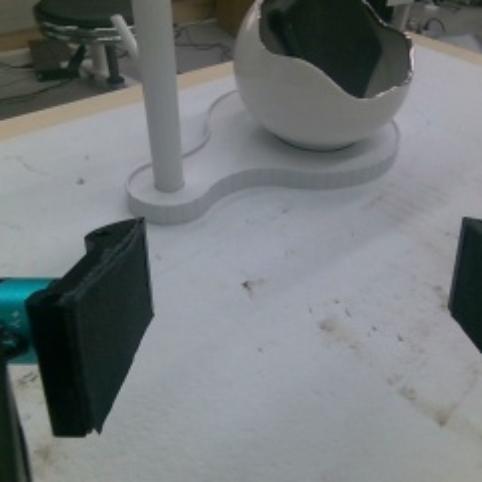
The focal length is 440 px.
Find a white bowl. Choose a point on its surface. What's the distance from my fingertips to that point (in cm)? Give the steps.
Where the fingertips would meet: pixel (300, 270), depth ≈ 11.4 cm
White bowl: pixel (324, 111), depth ≈ 29.3 cm
Forward = object depth - fingertip depth = 29.3 - 11.4 = 17.9 cm
Right of the fingertips ≈ 3.1 cm
Down from the fingertips ≈ -9.5 cm
Distance = √(forward² + right² + down²) = √(17.9² + 3.1² + (-9.5)²) = 20.5 cm
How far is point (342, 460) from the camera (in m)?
0.18
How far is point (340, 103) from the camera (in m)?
0.29
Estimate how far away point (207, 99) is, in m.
0.43
